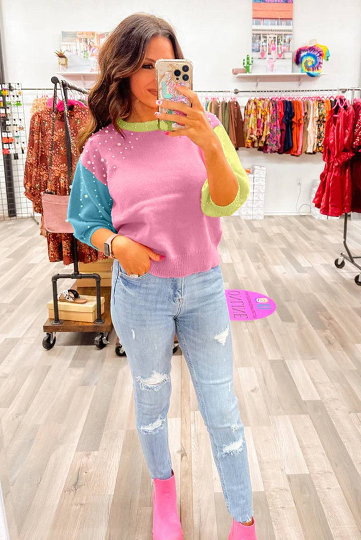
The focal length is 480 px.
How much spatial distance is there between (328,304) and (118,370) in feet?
5.41

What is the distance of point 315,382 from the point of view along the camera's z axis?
2.33 metres

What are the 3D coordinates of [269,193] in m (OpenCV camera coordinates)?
(1.26, -1.08, 6.79)

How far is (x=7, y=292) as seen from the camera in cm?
368

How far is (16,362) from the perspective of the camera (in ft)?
8.45

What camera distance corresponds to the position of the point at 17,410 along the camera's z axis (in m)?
2.13

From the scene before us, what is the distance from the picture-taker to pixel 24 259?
4.60 metres

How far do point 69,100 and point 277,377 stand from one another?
196cm

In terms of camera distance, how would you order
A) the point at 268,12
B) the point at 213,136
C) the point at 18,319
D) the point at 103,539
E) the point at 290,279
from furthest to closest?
the point at 268,12, the point at 290,279, the point at 18,319, the point at 103,539, the point at 213,136

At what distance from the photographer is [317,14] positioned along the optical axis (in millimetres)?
6195

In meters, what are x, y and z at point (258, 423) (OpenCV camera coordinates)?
(0.33, 0.64, 2.01)

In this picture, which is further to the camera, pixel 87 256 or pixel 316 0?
pixel 316 0

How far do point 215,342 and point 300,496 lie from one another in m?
0.76

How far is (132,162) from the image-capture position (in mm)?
1118

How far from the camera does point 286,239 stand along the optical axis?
17.3ft

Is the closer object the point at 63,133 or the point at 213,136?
the point at 213,136

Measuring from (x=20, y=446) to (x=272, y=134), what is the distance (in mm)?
5178

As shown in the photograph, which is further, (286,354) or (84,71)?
(84,71)

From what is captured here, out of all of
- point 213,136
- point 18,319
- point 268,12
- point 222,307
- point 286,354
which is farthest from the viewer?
point 268,12

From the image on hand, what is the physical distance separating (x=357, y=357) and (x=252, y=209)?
4.07 meters

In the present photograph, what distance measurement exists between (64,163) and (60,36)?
14.4ft

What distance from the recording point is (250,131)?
6145 millimetres

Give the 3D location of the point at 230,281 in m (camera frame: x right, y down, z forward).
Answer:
(0.41, 0.09, 3.89)
